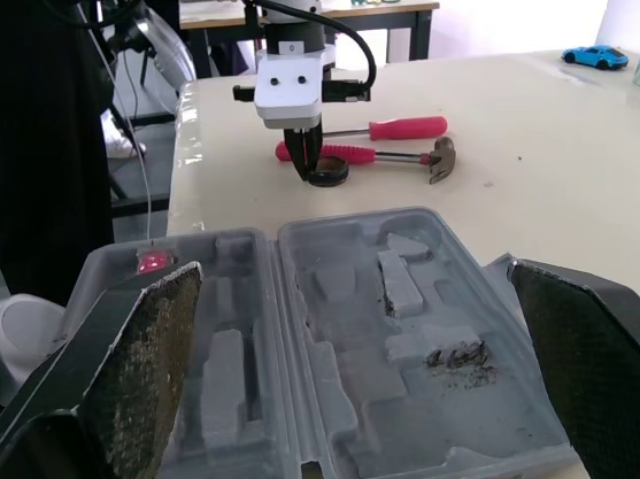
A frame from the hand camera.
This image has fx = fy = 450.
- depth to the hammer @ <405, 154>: 45 centimeters
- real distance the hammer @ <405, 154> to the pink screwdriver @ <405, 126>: 4 centimeters
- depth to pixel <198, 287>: 10 centimeters
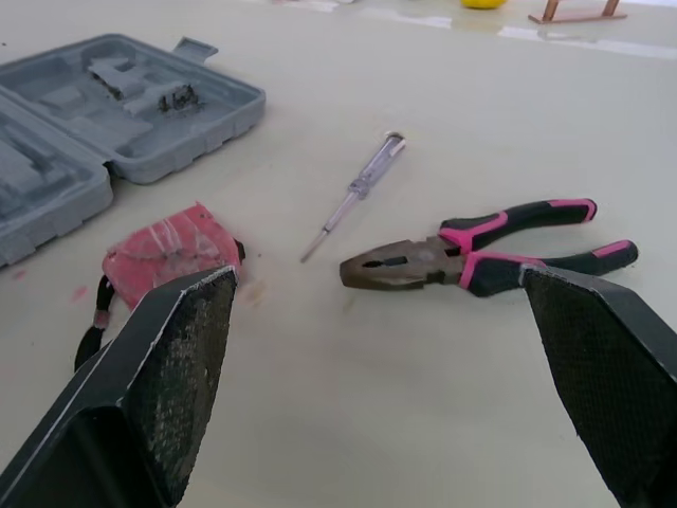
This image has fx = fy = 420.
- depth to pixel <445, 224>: 21 centimeters
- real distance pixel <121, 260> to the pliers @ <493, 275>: 17 centimeters
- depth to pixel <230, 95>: 32 centimeters
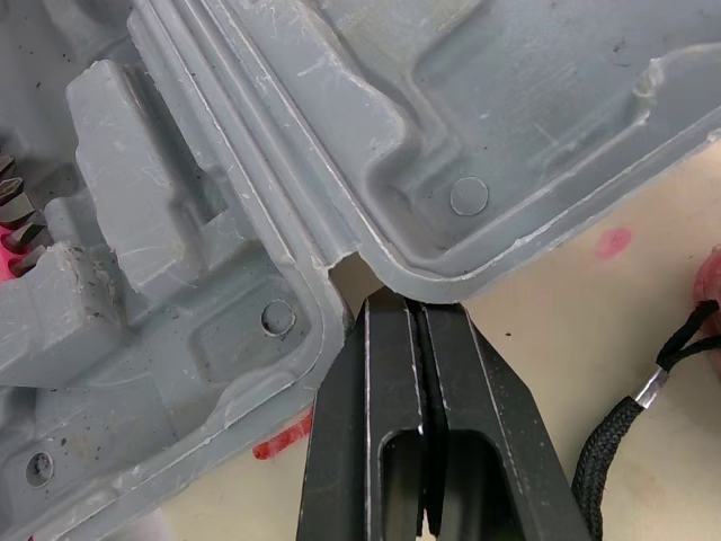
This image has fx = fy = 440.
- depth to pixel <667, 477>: 9 centimeters
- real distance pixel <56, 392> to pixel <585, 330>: 13 centimeters
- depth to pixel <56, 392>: 11 centimeters
